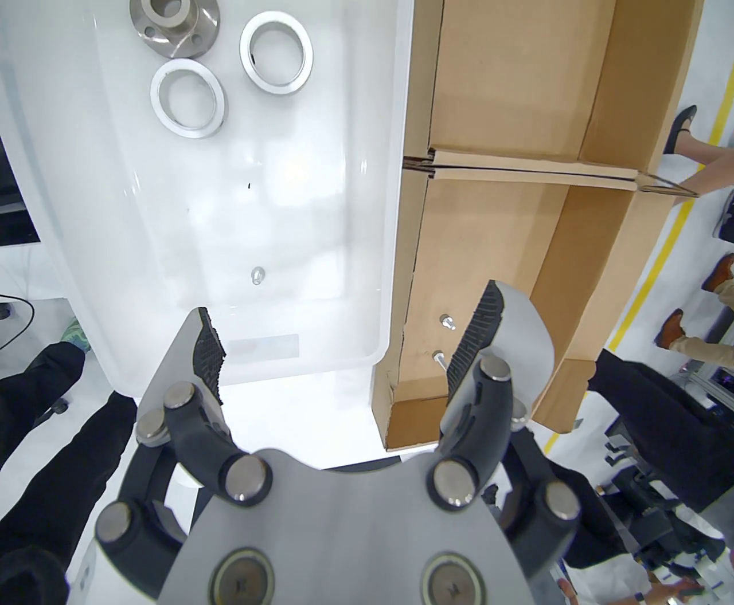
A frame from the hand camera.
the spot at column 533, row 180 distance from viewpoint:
208 millimetres
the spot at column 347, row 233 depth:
265 millimetres
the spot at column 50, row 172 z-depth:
146 millimetres
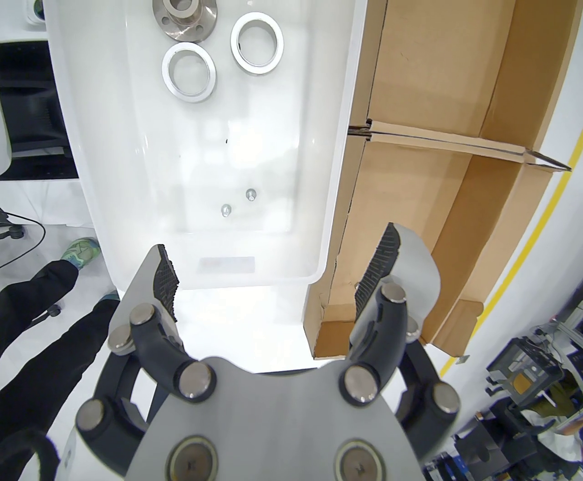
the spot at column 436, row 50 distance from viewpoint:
226 millimetres
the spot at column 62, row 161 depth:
499 millimetres
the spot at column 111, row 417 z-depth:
60 millimetres
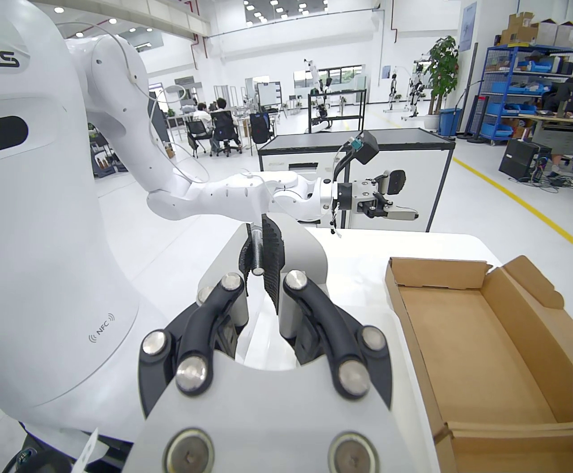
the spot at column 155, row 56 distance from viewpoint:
5605 millimetres
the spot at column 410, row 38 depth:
4964 millimetres
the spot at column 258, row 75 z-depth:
5954 millimetres
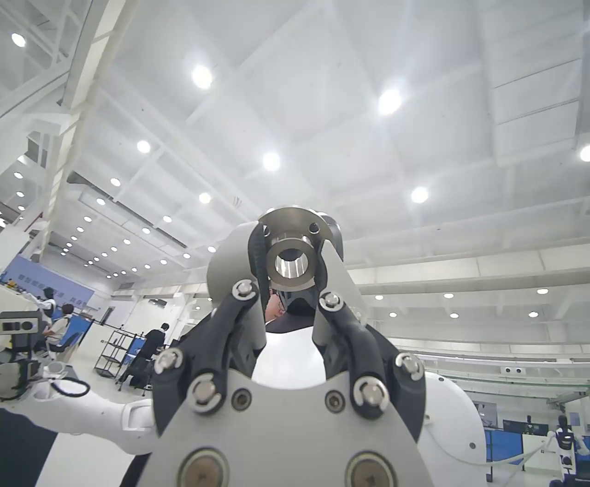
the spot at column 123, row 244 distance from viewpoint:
8221 millimetres
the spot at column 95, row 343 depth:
5918 millimetres
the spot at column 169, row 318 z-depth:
7797 millimetres
